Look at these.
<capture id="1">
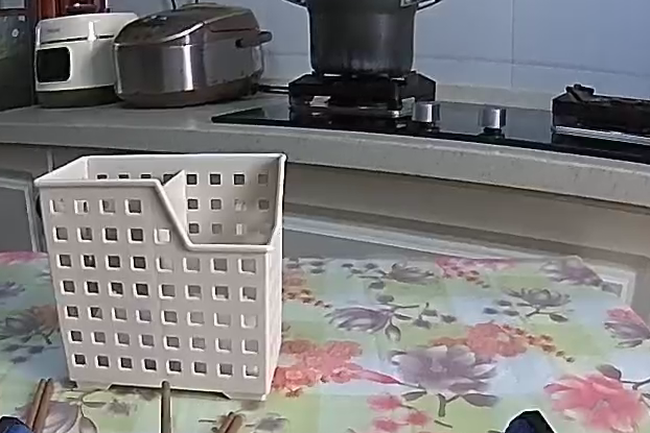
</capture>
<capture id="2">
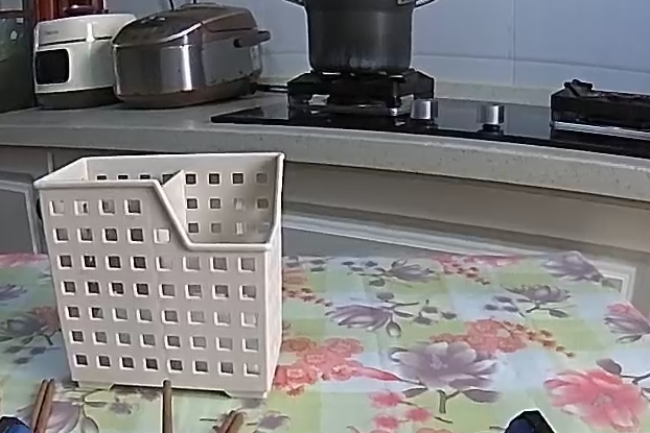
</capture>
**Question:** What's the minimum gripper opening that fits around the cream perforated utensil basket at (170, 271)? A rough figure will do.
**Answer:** 150 mm.

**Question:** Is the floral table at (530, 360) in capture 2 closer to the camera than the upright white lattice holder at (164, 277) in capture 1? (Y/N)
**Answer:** N.

